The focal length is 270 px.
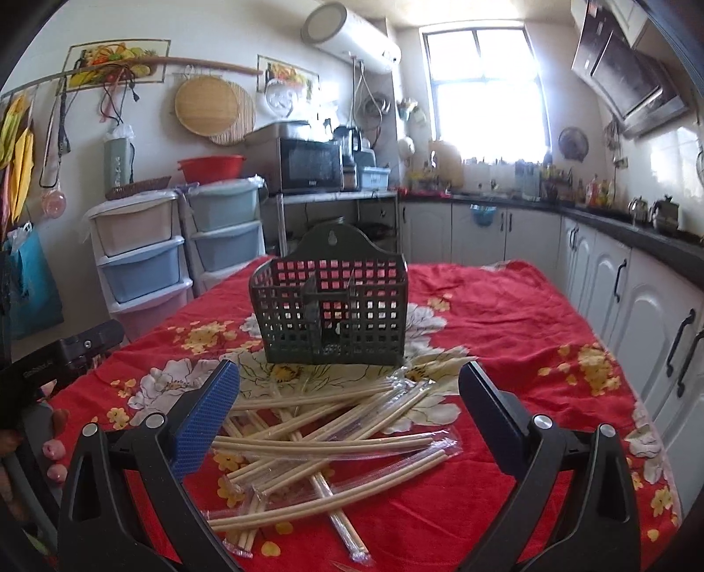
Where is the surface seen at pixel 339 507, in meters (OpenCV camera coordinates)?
(-0.007, 0.148, 0.140)

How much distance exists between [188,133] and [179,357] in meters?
1.161

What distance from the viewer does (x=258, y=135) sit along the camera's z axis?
110.8 cm

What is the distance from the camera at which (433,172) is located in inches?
81.41

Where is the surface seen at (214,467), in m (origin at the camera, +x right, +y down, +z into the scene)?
(-0.112, 0.148, 0.167)

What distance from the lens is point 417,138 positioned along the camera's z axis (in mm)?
2172

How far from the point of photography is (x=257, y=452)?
0.170 metres

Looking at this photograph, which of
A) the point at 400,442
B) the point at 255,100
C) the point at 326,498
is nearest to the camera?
the point at 326,498

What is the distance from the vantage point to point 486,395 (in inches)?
3.22

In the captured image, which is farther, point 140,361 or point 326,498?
point 140,361

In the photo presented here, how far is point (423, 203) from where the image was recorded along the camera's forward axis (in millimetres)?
1857

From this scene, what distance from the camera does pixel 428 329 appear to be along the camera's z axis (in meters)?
0.367

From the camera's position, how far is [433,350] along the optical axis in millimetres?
318

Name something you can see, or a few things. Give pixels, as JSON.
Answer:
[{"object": "green holder", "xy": [332, 308]}]

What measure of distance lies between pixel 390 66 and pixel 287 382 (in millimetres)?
2486

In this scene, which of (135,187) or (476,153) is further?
(476,153)

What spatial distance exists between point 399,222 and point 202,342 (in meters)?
1.837

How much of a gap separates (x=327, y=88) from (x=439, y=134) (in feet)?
3.773
